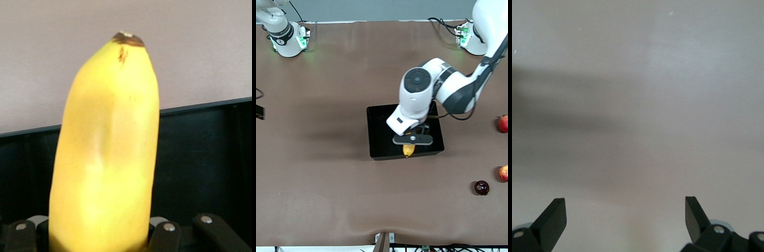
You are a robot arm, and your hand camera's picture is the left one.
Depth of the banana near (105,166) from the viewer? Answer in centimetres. 10.0
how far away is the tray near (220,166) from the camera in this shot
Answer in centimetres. 35.9
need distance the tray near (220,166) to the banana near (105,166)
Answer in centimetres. 29.7
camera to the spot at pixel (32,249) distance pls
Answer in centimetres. 9.3
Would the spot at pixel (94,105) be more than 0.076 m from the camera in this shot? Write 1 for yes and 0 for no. 1
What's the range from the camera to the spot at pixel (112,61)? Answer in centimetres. 10.6
